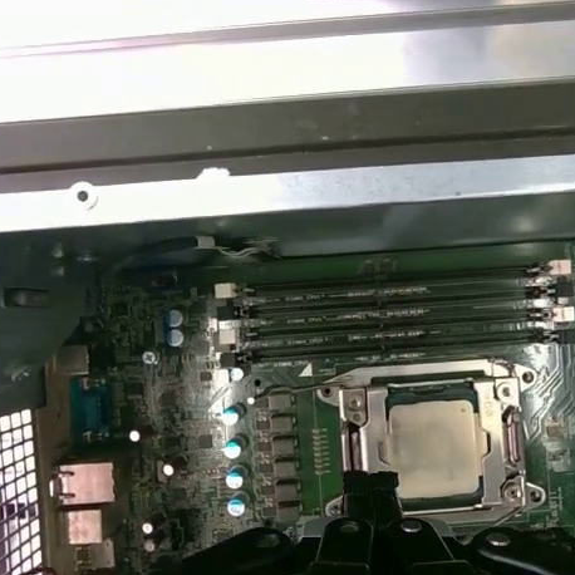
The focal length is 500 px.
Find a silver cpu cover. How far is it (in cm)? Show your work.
Position in the image: (450, 440)
Opposite edges: (343, 451), (522, 438)
Span in pixels = sqrt((522 - 343)^2 + (451 - 438)^2) = 179 px
True span: about 8.2 cm
Depth = focal length * true span / span in pixels = 500 * 8.2 / 179 = 22.9 cm
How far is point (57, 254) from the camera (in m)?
0.165
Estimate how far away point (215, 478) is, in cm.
23.2
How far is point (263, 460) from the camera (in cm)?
23.2
